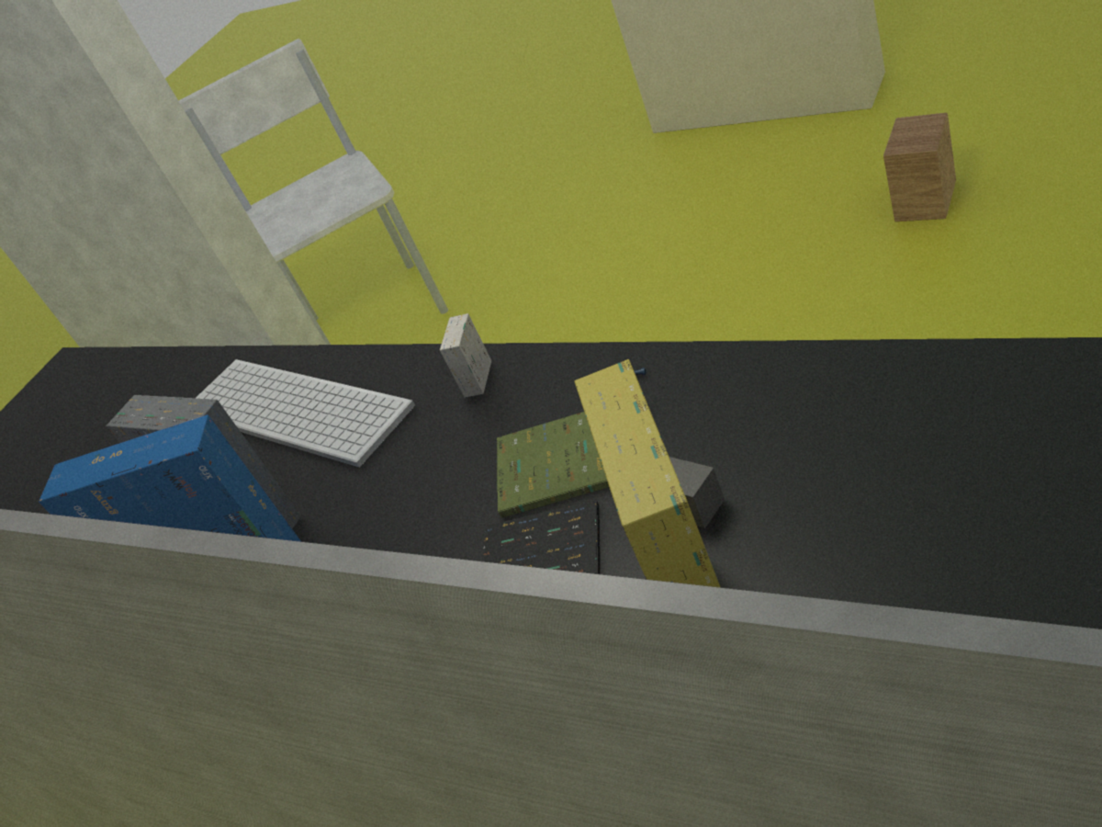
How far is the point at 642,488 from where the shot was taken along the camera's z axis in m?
0.904

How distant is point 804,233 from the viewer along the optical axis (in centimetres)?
318.9

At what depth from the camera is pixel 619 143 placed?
3990 mm

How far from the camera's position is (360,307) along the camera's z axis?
376.0cm

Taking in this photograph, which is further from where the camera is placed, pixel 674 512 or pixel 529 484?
pixel 529 484

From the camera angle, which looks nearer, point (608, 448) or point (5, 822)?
point (608, 448)

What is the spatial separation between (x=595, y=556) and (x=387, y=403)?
19.39 inches

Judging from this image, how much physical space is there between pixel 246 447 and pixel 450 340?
0.315 metres

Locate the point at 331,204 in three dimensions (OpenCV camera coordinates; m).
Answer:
(-0.667, -0.634, 3.334)

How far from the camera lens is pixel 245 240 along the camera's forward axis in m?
2.751

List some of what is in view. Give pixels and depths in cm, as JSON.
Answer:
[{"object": "box", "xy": [466, 355], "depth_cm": 154.5}]

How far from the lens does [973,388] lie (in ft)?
4.151

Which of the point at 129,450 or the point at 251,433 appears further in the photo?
the point at 251,433

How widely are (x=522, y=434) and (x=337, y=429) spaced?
0.312m

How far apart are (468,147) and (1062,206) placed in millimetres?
2322

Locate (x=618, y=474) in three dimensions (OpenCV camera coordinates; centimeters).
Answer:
(5.7, 5.1, 92.6)

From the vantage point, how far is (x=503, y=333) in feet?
10.973

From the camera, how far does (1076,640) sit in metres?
0.502
